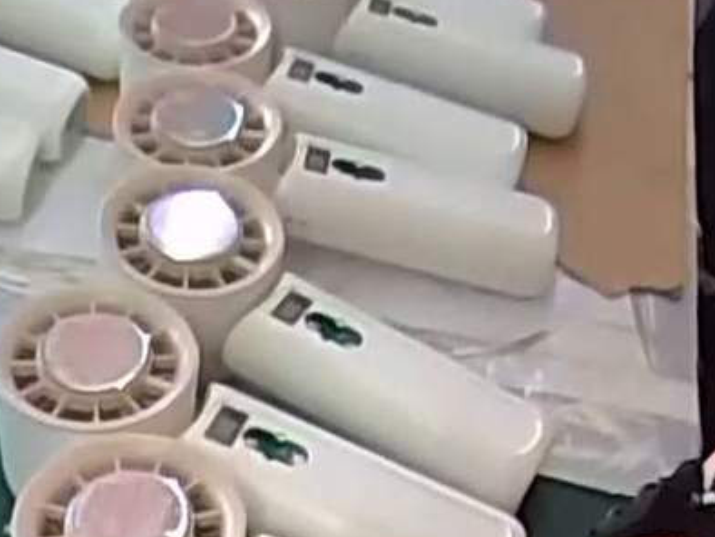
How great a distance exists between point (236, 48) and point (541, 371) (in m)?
0.165

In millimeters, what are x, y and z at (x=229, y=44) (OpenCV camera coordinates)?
(-48, -83, 510)

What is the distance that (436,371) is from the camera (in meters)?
0.425

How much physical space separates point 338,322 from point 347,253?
5.9 centimetres

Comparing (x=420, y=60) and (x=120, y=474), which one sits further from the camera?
(x=420, y=60)

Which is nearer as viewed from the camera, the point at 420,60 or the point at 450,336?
the point at 450,336

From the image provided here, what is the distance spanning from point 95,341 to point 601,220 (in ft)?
0.728

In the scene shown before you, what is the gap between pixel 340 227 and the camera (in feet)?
1.579

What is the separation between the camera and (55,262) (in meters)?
0.486

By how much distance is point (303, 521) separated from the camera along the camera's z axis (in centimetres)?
37.5

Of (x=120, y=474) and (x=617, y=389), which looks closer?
(x=120, y=474)

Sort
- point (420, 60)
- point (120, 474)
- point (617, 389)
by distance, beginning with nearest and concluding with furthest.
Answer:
point (120, 474)
point (617, 389)
point (420, 60)

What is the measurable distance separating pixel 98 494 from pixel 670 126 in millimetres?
328

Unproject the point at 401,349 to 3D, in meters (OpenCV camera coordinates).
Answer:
(0.014, 0.025, 0.428)

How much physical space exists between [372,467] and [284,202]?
0.394ft

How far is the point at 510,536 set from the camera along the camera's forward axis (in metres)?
0.383

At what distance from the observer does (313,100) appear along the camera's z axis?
1.682 feet

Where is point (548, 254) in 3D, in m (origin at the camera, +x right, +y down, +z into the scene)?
(0.070, -0.005, 0.496)

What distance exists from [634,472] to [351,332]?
10.4 centimetres

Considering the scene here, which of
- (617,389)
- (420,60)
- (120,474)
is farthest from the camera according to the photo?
(420,60)

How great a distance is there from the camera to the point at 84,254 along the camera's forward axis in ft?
1.623

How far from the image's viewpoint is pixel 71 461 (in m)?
0.359

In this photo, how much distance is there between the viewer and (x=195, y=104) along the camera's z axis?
0.483m
